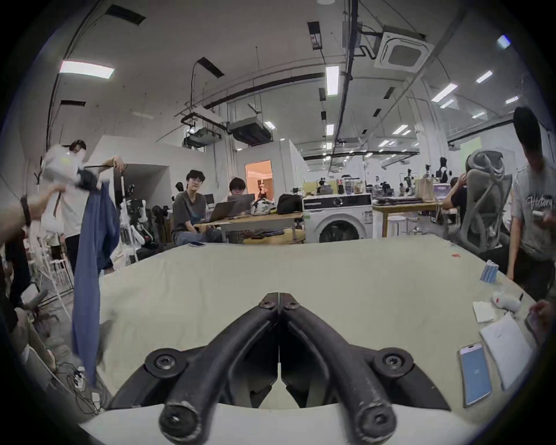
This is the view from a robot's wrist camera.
Q1. Which of the two, pixel (x=176, y=198) or pixel (x=323, y=166), is further from the camera?
A1. pixel (x=323, y=166)

Q2. Say whether pixel (x=239, y=86) sits closer to the lens than pixel (x=215, y=176) does. True or false?
A2. true

Q3. Which of pixel (x=212, y=288) and pixel (x=258, y=127) is at the front, depth-wise?
A3. pixel (x=212, y=288)

Q4. Can you measure pixel (x=323, y=166) to pixel (x=215, y=176), in feet?
A4. 17.4 feet

Q5. Depth to pixel (x=197, y=111), please. Use feet.
A5. 10.7 feet

Q6. Let me check the distance from pixel (x=258, y=127) to pixel (x=197, y=111). Use feet.
A6. 7.2 feet

Q7. how far away is pixel (x=176, y=198) from pixel (x=239, y=86)
Use feet.
A7. 17.2 feet

